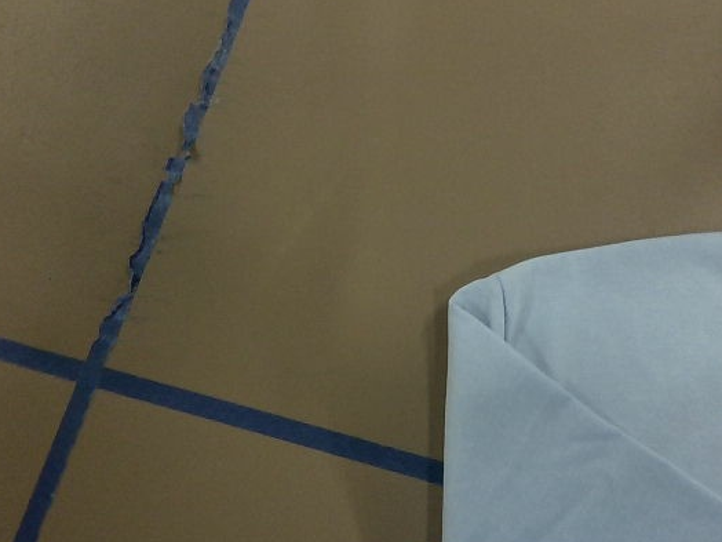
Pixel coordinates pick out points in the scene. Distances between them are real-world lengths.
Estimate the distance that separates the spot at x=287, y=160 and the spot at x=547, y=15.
16.9 centimetres
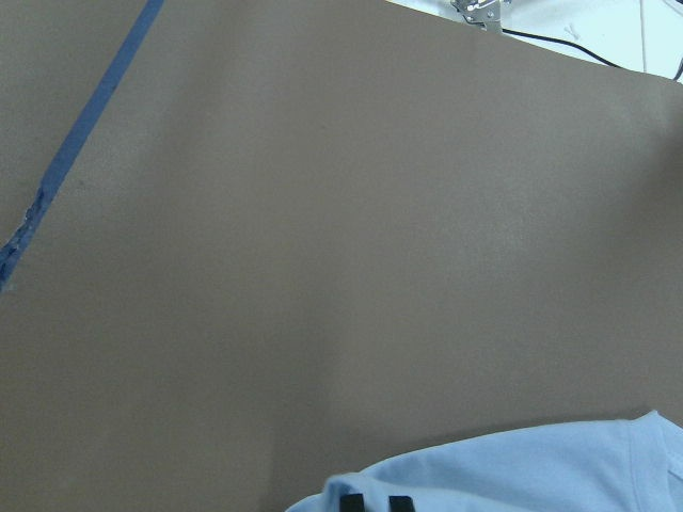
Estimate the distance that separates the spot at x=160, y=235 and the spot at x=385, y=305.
11.7 centimetres
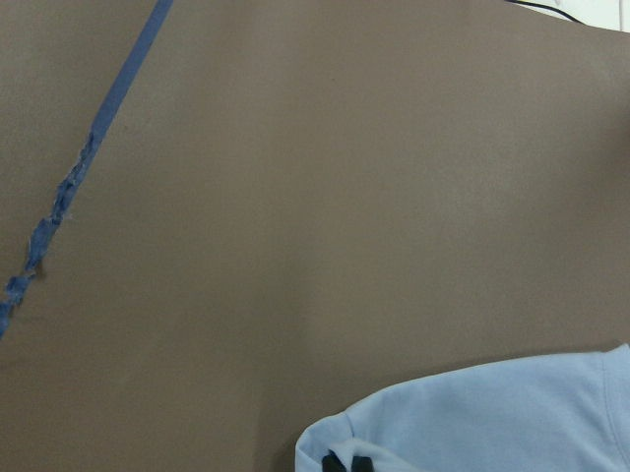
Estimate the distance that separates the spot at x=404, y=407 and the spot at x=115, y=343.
14.5 centimetres
